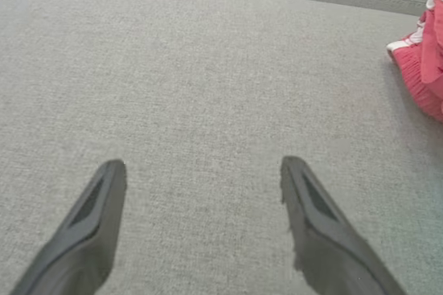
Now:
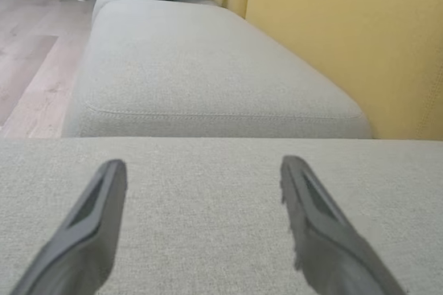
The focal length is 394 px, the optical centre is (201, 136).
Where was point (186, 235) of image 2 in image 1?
[363, 74]
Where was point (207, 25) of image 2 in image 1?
out of view
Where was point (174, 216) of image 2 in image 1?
[349, 58]
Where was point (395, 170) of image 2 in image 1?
out of view
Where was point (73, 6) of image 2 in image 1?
out of view
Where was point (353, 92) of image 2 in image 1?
out of view
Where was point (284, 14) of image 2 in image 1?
out of view
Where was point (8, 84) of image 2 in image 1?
out of view
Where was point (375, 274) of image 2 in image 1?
on the gripper
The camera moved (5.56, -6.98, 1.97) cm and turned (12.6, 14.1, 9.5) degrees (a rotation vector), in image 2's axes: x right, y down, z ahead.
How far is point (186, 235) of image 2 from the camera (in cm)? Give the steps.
Match in image 1: (363, 74)
Lens distortion: small
Corrected for the turn = (363, 74) rotated by (-12.6, -14.1, -9.5) degrees = (252, 146)
Shift in y = 146 - 235 = -89 px
Pixels from centre = 146 - 136 = 10 px
Depth = (focal length × move down - pixels from centre × move ahead) / shift = (394 × (-6.98) - 10 × 1.97) / (-89) = (-2750.12 - 19.7) / (-89) = -2769.82 / (-89) = 31.1 cm
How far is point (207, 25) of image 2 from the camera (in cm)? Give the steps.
Match in image 1: out of view, so can't triangulate
Depth ≈ 116.5 cm
